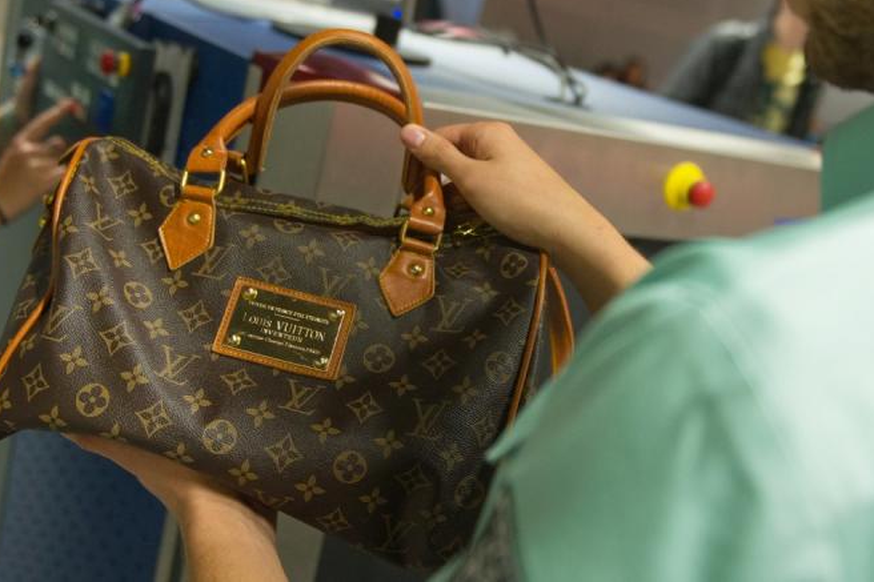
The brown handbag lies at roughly 977 mm from the camera.
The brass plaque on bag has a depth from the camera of 977 mm.
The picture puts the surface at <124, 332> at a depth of 960 mm.
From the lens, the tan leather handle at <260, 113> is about 999 mm away.
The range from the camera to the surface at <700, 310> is 664 mm.
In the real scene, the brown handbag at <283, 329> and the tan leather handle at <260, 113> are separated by 127 mm, point to point.
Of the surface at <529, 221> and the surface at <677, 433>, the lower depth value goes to the surface at <677, 433>.
